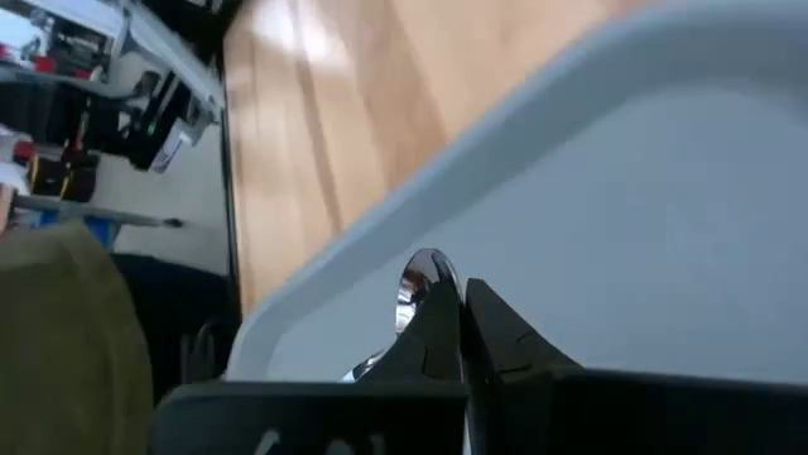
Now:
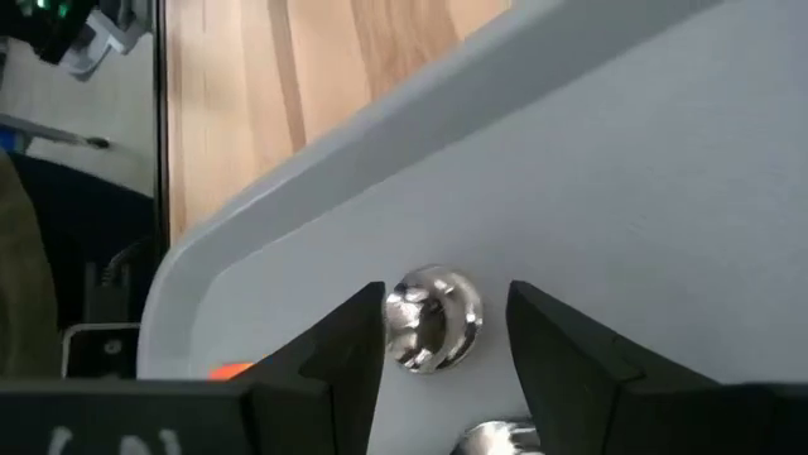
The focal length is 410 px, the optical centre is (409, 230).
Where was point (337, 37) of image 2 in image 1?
[359, 135]
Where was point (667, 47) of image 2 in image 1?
[592, 130]
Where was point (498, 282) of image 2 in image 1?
hidden
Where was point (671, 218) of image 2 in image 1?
[610, 261]
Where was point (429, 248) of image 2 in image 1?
hidden
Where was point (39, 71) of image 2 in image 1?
[126, 170]
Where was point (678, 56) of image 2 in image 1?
[601, 137]
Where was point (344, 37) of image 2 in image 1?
[363, 135]
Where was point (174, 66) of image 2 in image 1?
[237, 165]
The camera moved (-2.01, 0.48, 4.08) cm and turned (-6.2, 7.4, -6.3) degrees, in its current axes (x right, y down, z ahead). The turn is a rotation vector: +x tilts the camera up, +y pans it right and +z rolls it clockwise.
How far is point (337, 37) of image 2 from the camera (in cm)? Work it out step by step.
Match in image 1: (359, 135)
Lens distortion: small
Without the rotation = (359, 135) rotated by (6.2, -7.4, 6.3) degrees = (316, 76)
Disparity in y = 76 − 37 = 39 px
Pixels from centre = 76 − 230 = -154 px
Depth = (focal length × move down − pixels from centre × move ahead) ÷ disparity = (410 × 0.48 − (-154) × 4.08) ÷ 39 = (196.8 − (-628.32)) ÷ 39 = 825.12 ÷ 39 = 21.2 cm
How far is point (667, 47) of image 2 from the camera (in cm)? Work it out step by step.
Match in image 1: (592, 130)
Lens distortion: small
Without the rotation = (592, 130) rotated by (6.2, -7.4, 6.3) degrees = (548, 106)
Disparity in x = 548 − 667 = -119 px
Pixels from centre = 548 − 409 = 139 px
Depth = (focal length × move right − pixels from centre × move ahead) ÷ disparity = (410 × (-2.01) − 139 × 4.08) ÷ (-119) = (-824.1 − 567.12) ÷ (-119) = -1391.22 ÷ (-119) = 11.7 cm
